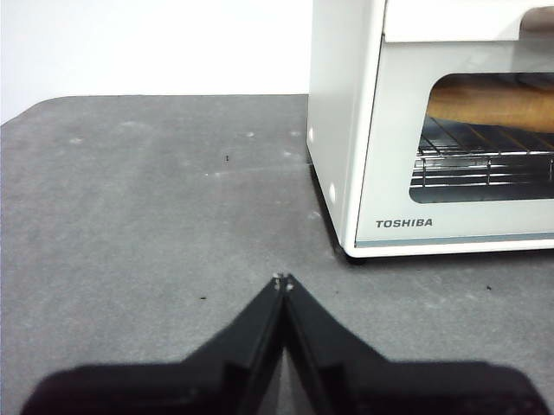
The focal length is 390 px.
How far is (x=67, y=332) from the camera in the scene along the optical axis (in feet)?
0.845

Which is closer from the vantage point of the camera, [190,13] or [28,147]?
[28,147]

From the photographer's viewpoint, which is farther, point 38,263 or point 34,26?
point 34,26

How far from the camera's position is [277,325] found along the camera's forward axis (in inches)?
4.02

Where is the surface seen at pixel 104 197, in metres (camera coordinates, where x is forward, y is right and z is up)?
(0.401, -0.182, 0.010)

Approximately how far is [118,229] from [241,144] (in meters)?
0.213

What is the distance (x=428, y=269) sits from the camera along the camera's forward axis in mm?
314

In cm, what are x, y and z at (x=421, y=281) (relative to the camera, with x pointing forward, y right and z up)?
(30.3, 10.5, -5.7)

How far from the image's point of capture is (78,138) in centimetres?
52.8

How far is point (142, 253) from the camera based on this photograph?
1.070ft

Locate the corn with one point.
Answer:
(493,103)

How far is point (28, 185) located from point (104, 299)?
0.217m

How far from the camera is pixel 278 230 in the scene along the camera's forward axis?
357 millimetres

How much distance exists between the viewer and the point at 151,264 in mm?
316

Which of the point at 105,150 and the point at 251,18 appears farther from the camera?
the point at 251,18

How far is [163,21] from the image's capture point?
0.629 meters

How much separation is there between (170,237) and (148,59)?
0.436 m

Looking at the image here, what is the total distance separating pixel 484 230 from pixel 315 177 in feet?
0.653
